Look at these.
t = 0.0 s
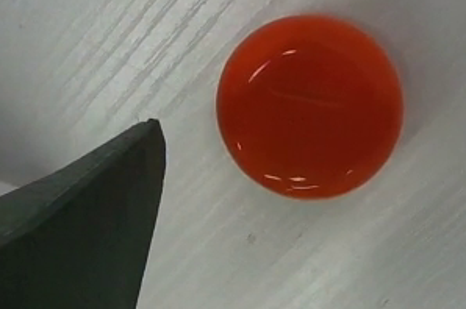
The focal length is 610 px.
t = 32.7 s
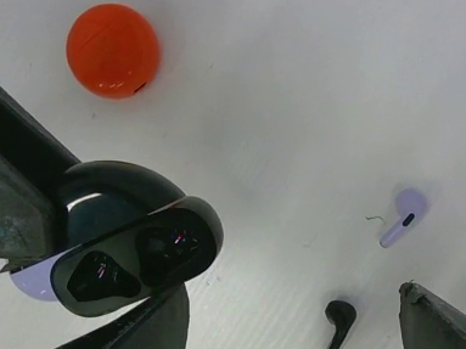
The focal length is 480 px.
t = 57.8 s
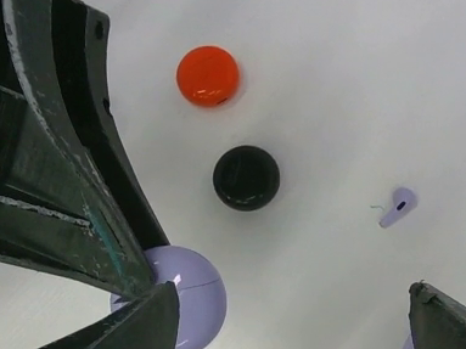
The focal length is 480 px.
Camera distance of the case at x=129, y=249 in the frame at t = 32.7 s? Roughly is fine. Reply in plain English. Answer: By my estimate, the case at x=129, y=249 in the frame at t = 32.7 s is 11 centimeters from the camera.
